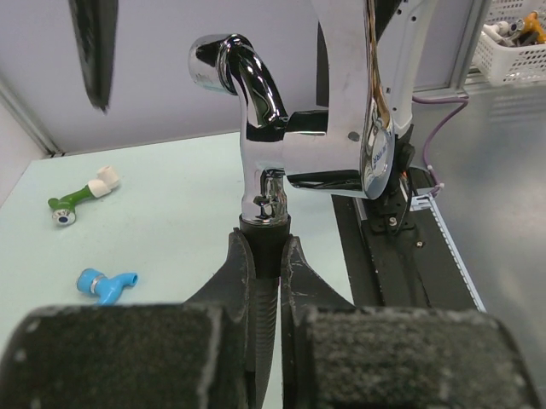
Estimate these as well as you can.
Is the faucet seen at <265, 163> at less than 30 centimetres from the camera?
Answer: Yes.
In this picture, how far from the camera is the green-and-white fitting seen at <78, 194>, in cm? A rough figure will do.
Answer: 67 centimetres.
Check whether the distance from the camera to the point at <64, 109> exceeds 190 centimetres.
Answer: No.
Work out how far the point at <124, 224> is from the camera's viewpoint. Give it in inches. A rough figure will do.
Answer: 25 inches.
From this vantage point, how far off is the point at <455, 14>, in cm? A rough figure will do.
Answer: 68 centimetres.
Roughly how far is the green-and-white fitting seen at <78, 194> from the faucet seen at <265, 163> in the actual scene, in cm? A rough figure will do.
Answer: 68 centimetres.
